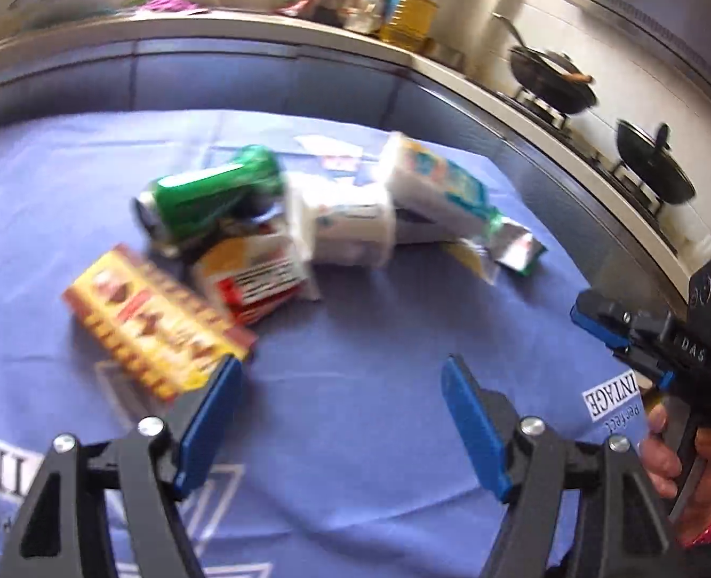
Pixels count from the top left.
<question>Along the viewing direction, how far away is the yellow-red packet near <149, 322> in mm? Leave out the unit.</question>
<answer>154</answer>
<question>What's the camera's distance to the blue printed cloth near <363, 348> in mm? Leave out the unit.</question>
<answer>231</answer>
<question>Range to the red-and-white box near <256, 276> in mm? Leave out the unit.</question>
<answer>211</answer>
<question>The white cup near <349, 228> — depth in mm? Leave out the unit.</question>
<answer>224</answer>
